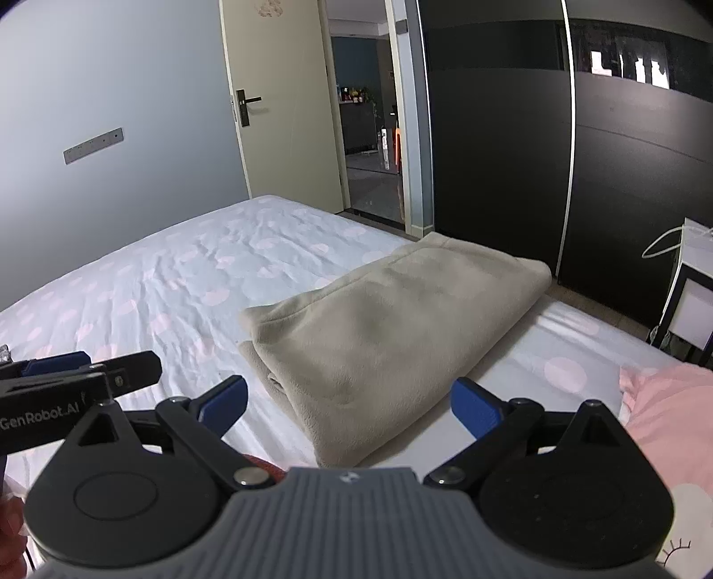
In camera coordinates, the point at column 309, row 111 has a depth of 6.4 feet.
Measured from the camera, the point at column 189, row 175 is 5.7 feet away.
The point at column 494, row 376 has a depth from the camera of 1.4 feet.
The estimated depth of the point at column 415, row 352 from the camera is 1.4 feet.
Judging by eye, the point at column 522, row 336 is 1.5 feet from the camera.
